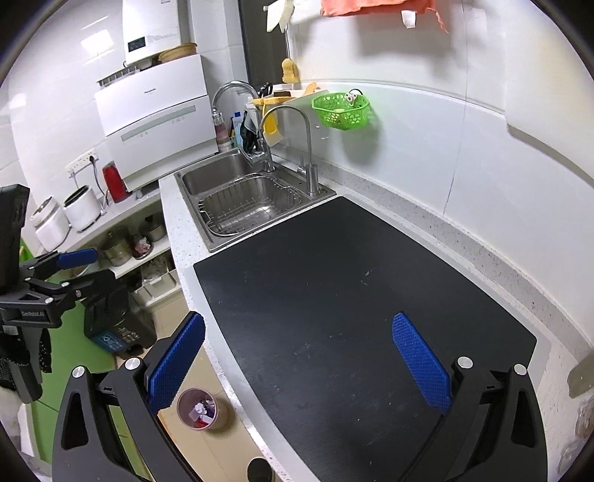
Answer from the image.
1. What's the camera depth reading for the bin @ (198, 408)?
33.6 inches.
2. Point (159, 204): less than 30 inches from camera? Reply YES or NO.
NO.
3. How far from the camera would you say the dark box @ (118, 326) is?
37.4 inches.
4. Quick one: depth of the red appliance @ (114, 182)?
37.0 inches.
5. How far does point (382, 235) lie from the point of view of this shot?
20.1 inches.
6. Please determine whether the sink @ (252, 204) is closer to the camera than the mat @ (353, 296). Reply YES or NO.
NO.
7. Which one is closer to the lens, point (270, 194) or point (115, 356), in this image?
Point (270, 194).
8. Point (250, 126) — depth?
34.7 inches.
